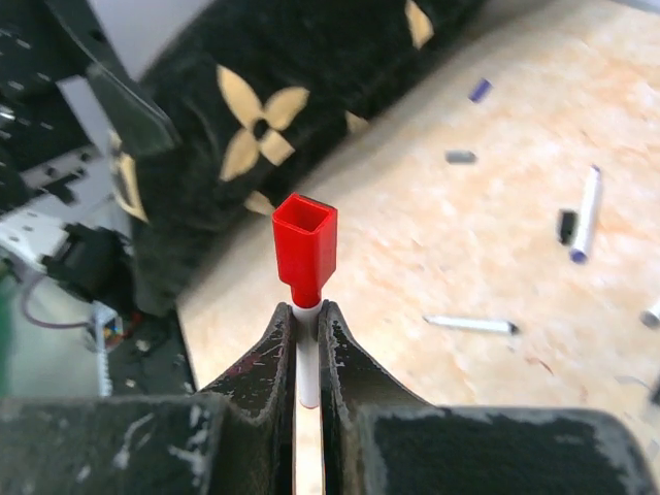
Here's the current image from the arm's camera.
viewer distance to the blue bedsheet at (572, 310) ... Blue bedsheet not found.
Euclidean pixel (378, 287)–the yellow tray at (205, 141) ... Not in view.
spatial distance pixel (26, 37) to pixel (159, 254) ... 35 centimeters.
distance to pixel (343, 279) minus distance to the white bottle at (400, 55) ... Not visible.
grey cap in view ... Y.
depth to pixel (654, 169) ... 43 centimeters.
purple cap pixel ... (477, 90)
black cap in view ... Y.
